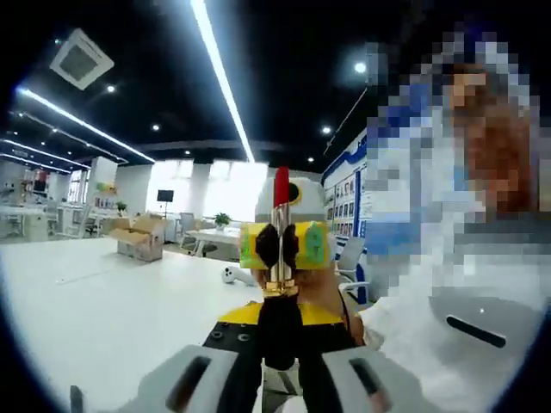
what is distance of the lipstick @ (279, 285) to the camera
Report lengths in m.

around 0.09 meters

I'm trying to tell which is farther from the camera, the surface at (342, 182) or the surface at (305, 164).

the surface at (305, 164)

In this picture, how far from the camera is the surface at (213, 112)? Report lengths in m.

around 2.90 meters

closer one? the surface at (206, 167) / the surface at (301, 95)

the surface at (301, 95)

I need the depth offset of the surface at (182, 195) relative to the surface at (342, 94), please. Report lengths in m.

around 2.54 meters

Measure the lipstick @ (279, 285) to the surface at (213, 112), straight line. Report lengths in m.

around 3.70 meters

